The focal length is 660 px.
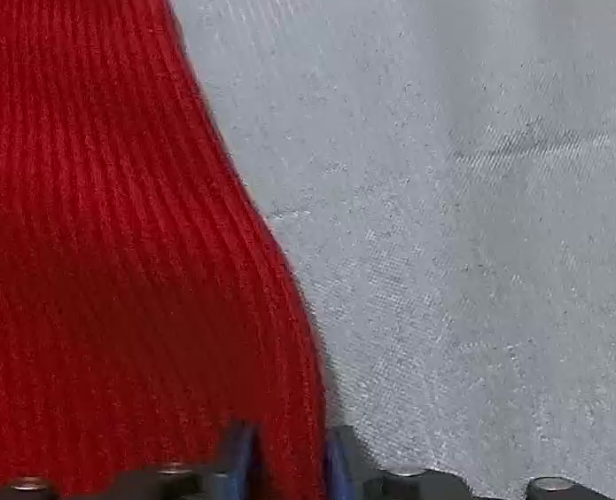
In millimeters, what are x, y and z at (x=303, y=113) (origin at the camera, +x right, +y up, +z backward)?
(-1, 48, -231)

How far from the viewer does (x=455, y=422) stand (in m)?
0.167

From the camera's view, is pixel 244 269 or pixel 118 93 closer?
pixel 244 269

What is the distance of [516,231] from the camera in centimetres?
19.7

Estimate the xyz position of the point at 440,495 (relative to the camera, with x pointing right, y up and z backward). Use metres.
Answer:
(0.019, -0.035, -0.089)

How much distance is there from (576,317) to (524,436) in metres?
0.040

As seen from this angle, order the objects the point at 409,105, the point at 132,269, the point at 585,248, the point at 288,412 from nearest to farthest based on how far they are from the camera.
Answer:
the point at 288,412, the point at 132,269, the point at 585,248, the point at 409,105

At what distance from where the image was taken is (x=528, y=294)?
0.185 metres

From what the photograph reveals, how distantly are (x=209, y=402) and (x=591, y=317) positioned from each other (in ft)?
0.365

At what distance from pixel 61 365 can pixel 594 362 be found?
0.469ft

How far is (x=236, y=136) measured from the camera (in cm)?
22.7

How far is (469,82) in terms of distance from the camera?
233mm

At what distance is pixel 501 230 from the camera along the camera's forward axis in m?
0.198

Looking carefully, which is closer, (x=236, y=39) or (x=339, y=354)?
(x=339, y=354)

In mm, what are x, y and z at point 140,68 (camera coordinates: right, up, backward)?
(-55, 60, -208)

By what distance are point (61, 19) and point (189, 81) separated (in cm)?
7.2

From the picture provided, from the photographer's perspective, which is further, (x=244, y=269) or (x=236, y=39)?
(x=236, y=39)

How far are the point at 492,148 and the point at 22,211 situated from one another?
0.150 m

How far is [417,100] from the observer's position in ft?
0.754

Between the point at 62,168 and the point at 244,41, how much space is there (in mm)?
103

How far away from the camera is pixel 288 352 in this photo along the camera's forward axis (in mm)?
152

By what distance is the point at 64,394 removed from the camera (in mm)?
151

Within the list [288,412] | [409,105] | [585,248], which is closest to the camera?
[288,412]
